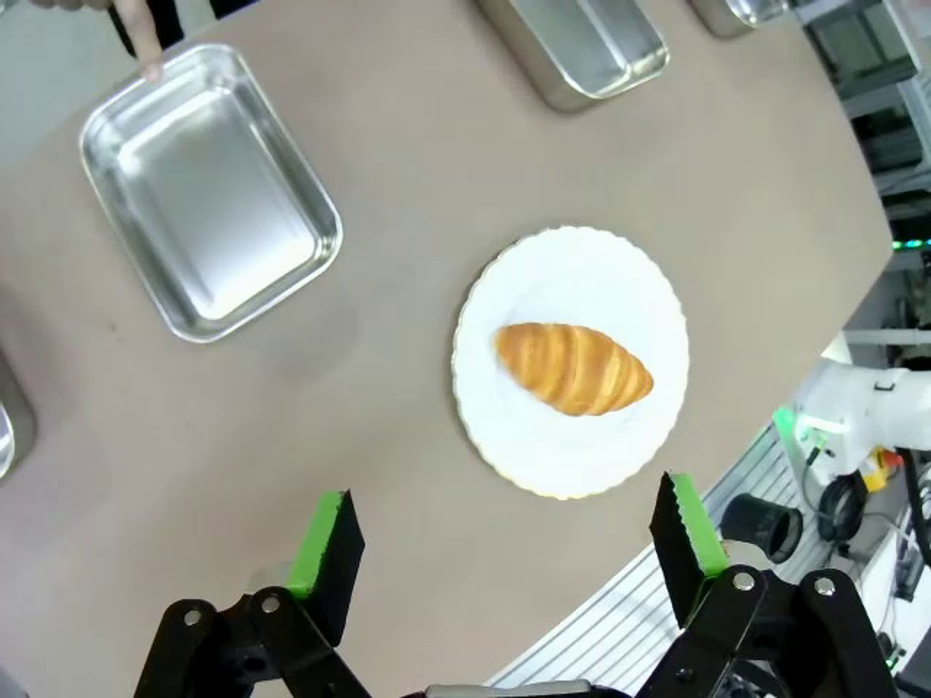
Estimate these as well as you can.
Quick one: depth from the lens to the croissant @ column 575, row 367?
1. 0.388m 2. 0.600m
1
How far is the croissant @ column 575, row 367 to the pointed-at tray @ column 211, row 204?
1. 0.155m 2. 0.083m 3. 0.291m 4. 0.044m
3
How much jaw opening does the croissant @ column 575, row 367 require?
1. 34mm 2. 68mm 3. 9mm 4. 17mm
2
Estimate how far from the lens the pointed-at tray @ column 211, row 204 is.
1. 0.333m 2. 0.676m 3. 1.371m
1
